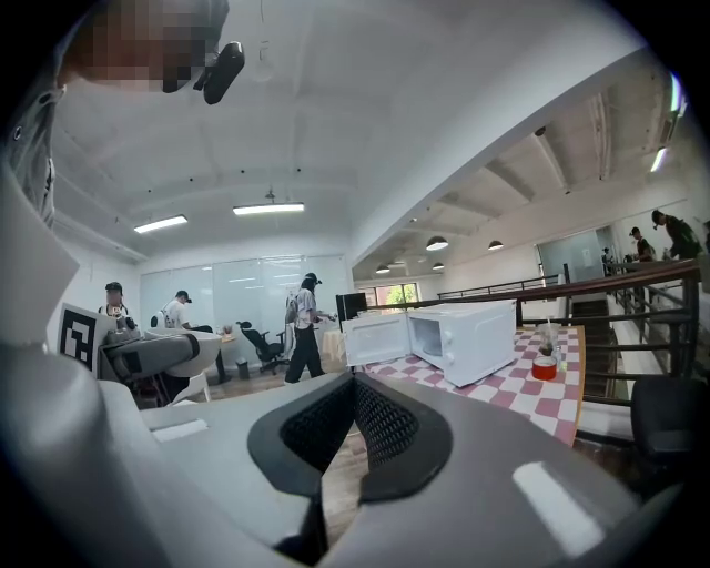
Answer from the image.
The nearer to the camera, of the spot at pixel (264, 255) and the microwave @ (465, 337), is the microwave @ (465, 337).
Looking through the camera, the spot at pixel (445, 229) is about 18.0 ft away.
Looking at the spot at pixel (350, 211) and the spot at pixel (260, 165), the one further back is the spot at pixel (350, 211).
The direct distance between the microwave @ (465, 337) and the spot at pixel (260, 165) works out to 12.2 ft.
From the lens, the spot at pixel (354, 226) is about 12.6 ft away.
The spot at pixel (244, 235) is at a depth of 11.3 ft.
